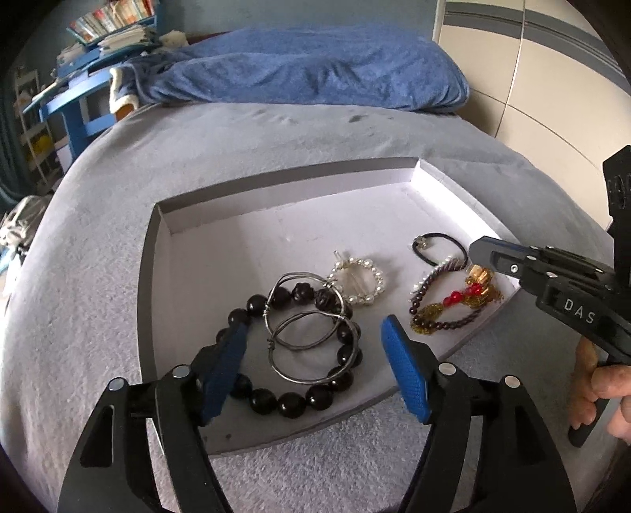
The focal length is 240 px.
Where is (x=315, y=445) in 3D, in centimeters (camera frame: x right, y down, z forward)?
(0.0, 9.6, 9.9)

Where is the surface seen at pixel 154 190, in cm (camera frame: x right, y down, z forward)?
(-20.3, -8.8, 24.7)

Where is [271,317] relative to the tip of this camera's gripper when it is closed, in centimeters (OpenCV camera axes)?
(-2.7, 0.0, 1.8)

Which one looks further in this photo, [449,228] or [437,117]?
[437,117]

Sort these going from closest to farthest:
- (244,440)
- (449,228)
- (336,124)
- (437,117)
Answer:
(244,440), (449,228), (336,124), (437,117)

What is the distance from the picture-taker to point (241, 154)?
1.052 feet

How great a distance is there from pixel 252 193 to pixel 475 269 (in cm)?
21.3

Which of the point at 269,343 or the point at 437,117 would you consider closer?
the point at 269,343

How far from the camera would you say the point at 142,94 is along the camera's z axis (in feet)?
1.63

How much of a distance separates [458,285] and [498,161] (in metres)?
0.54

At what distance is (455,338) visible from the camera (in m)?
0.14

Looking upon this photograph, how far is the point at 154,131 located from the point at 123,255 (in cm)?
42.8

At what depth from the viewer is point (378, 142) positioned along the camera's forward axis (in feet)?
1.29

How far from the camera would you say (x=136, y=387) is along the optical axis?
63 millimetres

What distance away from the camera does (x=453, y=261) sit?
187 millimetres

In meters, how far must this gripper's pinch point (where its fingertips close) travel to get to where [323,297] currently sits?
0.02

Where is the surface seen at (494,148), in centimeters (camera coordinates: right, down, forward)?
(55.6, -34.9, 54.6)

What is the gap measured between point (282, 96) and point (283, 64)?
12.6 centimetres

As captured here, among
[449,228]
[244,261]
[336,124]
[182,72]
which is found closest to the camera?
[244,261]

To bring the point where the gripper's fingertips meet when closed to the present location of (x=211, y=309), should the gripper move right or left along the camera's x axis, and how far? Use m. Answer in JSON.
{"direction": "left", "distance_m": 0.070}

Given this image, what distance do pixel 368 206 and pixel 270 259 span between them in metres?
0.12

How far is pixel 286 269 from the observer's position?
7.01 inches

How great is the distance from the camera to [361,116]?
1.749 feet

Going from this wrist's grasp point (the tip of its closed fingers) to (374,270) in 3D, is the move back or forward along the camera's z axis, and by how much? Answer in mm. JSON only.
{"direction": "forward", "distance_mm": 43}

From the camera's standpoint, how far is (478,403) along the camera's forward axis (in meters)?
0.06

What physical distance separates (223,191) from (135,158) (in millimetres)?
294

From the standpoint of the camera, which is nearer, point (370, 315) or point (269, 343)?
point (269, 343)
